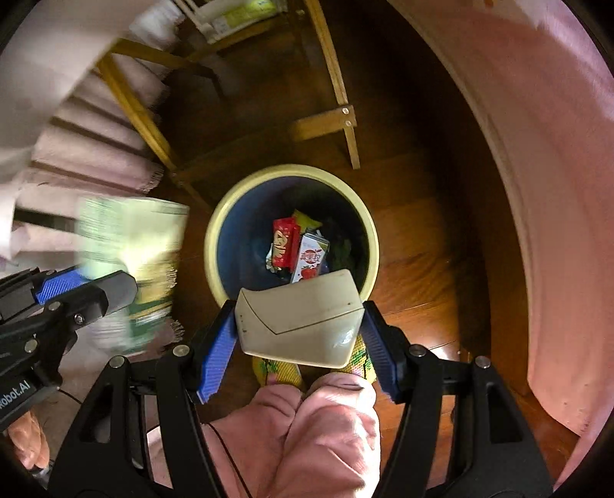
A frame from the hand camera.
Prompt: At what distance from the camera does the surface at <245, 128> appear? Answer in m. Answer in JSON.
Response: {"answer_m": 0.660}

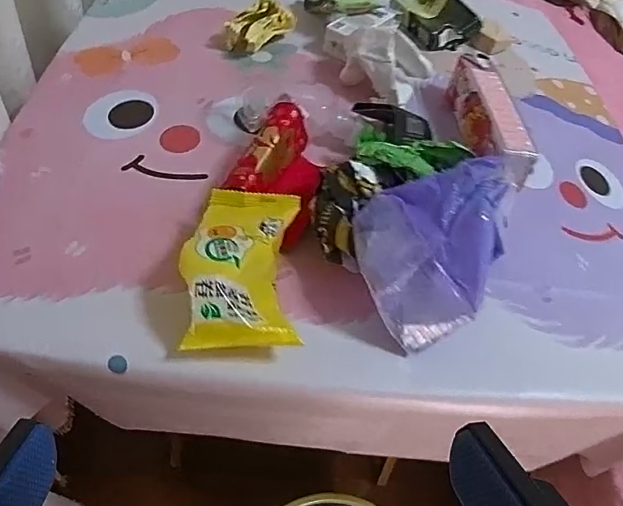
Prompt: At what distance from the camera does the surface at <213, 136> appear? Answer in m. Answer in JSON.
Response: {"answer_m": 0.417}

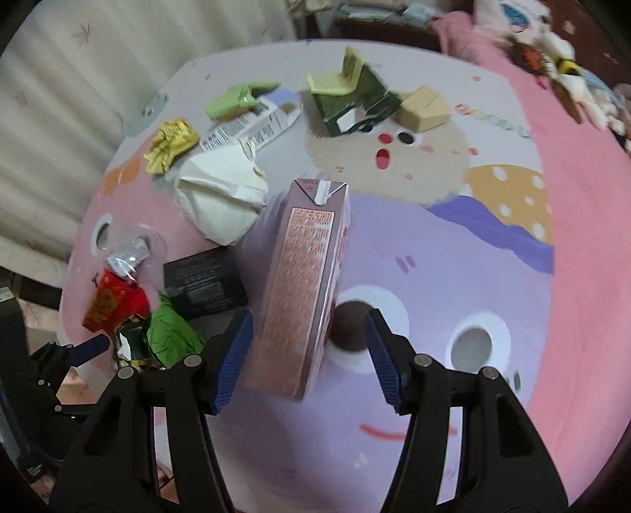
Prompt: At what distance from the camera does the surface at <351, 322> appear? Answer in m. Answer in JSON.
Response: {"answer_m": 0.189}

